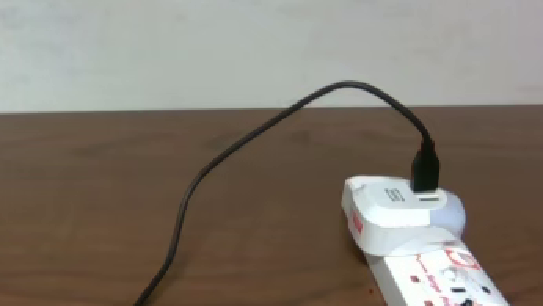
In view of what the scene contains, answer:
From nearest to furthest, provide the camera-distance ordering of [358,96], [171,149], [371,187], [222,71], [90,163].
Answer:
[371,187]
[90,163]
[171,149]
[222,71]
[358,96]

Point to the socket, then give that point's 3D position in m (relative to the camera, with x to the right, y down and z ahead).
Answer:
(424, 286), at (0.092, 0.082, 0.326)

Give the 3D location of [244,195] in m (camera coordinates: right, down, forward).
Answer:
(-0.025, 0.038, 0.454)

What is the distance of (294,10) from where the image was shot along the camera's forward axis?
0.582m

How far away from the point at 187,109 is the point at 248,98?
0.246 ft

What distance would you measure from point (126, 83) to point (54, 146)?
0.396 ft

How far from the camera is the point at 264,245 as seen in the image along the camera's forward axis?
0.391 m

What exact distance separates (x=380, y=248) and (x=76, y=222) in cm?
23.8

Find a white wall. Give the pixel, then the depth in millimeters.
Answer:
(159,3), 557 millimeters

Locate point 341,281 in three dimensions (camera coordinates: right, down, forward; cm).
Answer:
(4.7, 9.0, 36.1)

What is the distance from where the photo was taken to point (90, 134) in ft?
1.791

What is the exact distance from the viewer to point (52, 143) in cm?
52.2

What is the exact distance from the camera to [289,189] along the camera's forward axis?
467mm

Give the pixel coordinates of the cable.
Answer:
(165, 270)

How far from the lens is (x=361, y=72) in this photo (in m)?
0.628

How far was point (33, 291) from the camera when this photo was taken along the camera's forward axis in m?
0.326

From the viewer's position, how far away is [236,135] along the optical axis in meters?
0.562

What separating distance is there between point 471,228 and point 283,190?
0.501ft

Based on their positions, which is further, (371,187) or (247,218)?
(247,218)

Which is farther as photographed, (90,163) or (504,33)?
(504,33)
